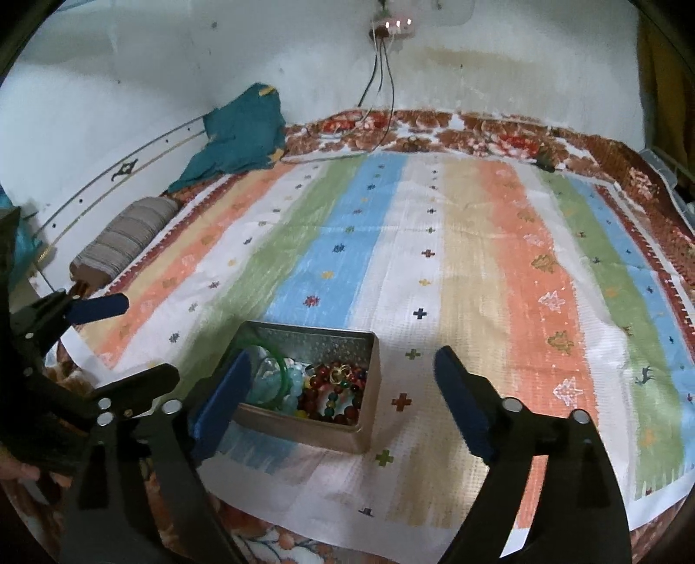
depth at pixel [411, 217]:
45.8 cm
pixel [554, 240] depth estimate:
36.2 cm
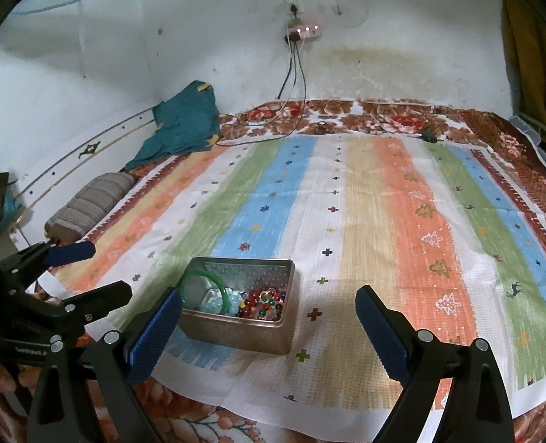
depth at pixel [134, 163]:
90.1 cm
pixel [364, 381] depth estimate:
17.5 cm
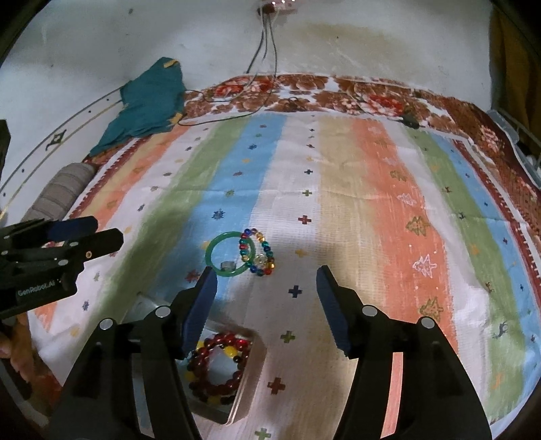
depth at pixel [292, 116]:
60.6 cm
pixel [382, 109] depth estimate:
60.0 cm
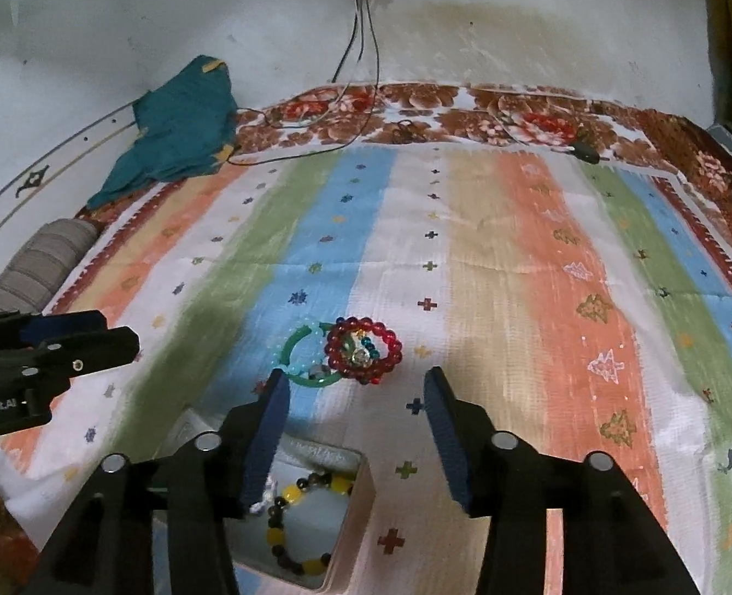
depth at pixel [589, 134]:
62.2 cm
pixel [581, 419] depth estimate:
23.0 cm
